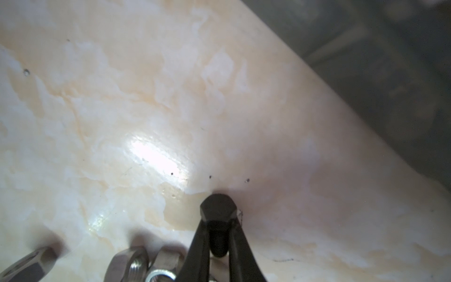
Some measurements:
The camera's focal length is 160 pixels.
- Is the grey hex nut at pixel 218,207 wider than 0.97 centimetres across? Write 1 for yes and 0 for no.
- 1
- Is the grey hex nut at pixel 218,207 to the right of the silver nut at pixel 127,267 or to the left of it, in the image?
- right
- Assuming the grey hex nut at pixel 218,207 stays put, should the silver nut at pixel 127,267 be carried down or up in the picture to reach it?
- up
